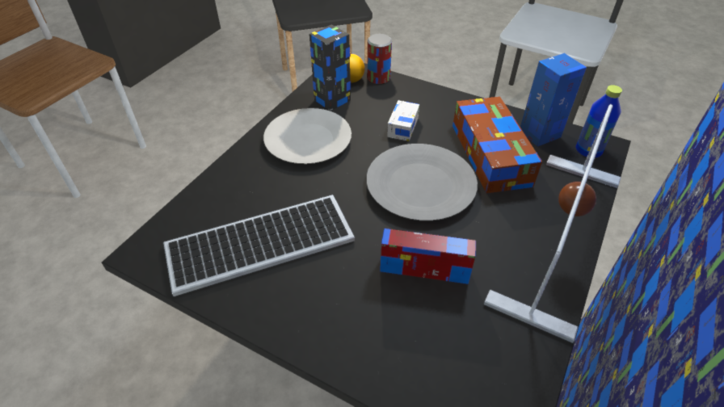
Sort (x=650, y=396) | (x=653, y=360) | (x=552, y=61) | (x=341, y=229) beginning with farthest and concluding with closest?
(x=552, y=61)
(x=341, y=229)
(x=653, y=360)
(x=650, y=396)

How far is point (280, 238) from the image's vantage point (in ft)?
3.316

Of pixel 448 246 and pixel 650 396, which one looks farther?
pixel 448 246

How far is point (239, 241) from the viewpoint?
1009 mm

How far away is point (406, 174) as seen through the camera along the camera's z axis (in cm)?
116.0

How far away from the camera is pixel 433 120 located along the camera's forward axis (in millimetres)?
1305

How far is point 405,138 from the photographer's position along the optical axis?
124.4 cm

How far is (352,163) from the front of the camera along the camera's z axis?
1.191m

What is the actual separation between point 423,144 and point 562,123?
13.47 inches

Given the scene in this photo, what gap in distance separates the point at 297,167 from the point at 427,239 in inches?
15.84

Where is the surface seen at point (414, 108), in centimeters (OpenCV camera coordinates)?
(13.0, -23.7, 126.7)

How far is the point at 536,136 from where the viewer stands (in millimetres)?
1225

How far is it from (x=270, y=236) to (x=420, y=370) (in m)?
0.393

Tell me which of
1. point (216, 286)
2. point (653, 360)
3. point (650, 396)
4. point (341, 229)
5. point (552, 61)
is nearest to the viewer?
point (650, 396)

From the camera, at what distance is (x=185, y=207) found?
3.586ft

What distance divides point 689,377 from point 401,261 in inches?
18.44

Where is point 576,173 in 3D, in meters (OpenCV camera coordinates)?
(0.491, -0.069, 1.160)

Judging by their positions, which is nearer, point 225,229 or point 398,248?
point 398,248

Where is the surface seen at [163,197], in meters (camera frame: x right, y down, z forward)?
(-0.860, -0.026, 2.197)

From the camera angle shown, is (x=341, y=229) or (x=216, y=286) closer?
(x=216, y=286)

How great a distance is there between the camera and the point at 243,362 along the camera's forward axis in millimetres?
1673

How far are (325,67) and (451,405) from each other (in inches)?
32.52

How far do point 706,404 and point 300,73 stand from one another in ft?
8.545
